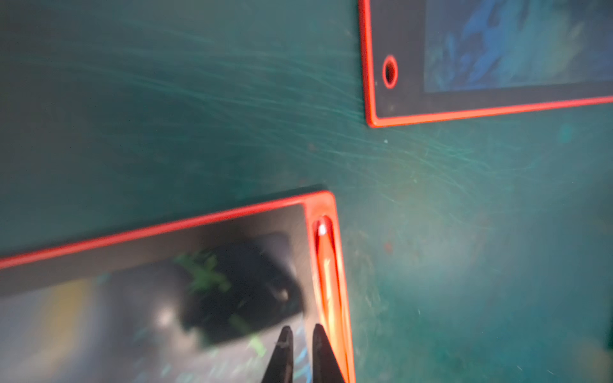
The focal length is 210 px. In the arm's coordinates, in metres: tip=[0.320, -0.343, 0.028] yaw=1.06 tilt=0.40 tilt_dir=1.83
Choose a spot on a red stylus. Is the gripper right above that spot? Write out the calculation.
Red stylus: pixel (326, 281)
Spot straight below the gripper: (295, 307)
Error right in the picture ≈ 0.017 m
Error up in the picture ≈ 0.011 m
Picture right, in the arm's axes = (cos(yaw), sin(yaw)) = (cos(1.06), sin(1.06)) = (0.489, 0.872)
Picture up, in the arm's axes = (-sin(yaw), cos(yaw)) = (-0.872, 0.489)
Move = error right × picture right + error up × picture up = 0.017 × (0.489, 0.872) + 0.011 × (-0.872, 0.489) = (-0.001, 0.020) m
Goal = tip + move = (0.320, -0.343) + (-0.001, 0.020) = (0.319, -0.323) m
Length of the move = √((-0.001)² + 0.020²) = 0.02002 m
Lined up (within 0.02 m)? 0.02002 ≥ 0.02, so no
